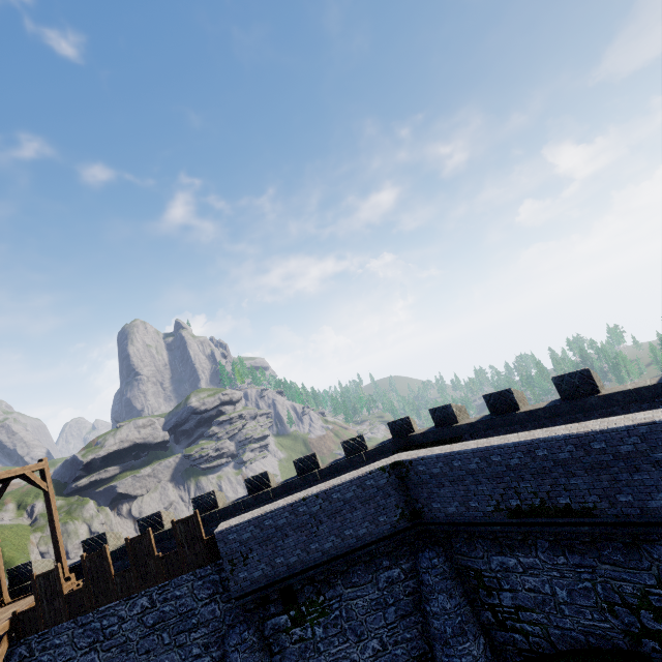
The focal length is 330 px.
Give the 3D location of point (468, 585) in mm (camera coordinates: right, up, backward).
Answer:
(5454, -10146, -13172)

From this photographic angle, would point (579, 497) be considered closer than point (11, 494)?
Yes

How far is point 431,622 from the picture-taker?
42.1 feet

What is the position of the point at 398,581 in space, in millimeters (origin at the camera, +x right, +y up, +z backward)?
(2832, -10485, -13836)

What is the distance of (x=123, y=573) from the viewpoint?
1384cm

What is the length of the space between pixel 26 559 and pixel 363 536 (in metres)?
74.2

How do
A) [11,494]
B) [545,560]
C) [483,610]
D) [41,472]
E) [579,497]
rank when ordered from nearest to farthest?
[579,497] → [545,560] → [483,610] → [41,472] → [11,494]

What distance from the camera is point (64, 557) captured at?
54.2ft

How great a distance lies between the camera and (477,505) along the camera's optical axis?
12.1 m

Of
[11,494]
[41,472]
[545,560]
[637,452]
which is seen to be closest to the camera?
[637,452]

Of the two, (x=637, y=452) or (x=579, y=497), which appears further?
(x=579, y=497)

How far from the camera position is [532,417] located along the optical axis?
1418 centimetres

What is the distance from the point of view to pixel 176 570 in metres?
13.9

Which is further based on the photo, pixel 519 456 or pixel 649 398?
pixel 649 398

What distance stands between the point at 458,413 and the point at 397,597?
27.8 feet

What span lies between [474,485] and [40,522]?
306 feet

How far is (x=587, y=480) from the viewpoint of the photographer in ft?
32.2

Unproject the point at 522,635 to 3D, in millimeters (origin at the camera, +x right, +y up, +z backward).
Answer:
(6943, -11022, -11977)

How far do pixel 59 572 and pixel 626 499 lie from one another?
20.8 meters

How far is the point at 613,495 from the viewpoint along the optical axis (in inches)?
372

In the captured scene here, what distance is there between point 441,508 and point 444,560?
88.6 inches

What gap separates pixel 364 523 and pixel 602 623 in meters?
7.96

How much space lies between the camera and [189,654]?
13.3 meters
